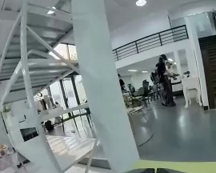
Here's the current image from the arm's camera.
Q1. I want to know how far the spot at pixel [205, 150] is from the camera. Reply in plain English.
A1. 0.87 m from the camera.

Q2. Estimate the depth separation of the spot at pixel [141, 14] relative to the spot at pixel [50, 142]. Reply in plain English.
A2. Estimated 4.10 m.

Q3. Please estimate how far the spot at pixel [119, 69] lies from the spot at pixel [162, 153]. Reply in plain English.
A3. It's about 5.58 m.

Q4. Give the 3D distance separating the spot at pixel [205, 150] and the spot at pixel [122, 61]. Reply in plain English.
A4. That's roughly 5.94 m.

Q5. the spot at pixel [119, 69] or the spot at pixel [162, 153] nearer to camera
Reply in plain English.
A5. The spot at pixel [162, 153].

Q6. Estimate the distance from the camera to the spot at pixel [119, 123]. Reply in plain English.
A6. 1.09 m.

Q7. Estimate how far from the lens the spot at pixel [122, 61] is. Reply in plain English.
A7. I'd estimate 6.46 m.

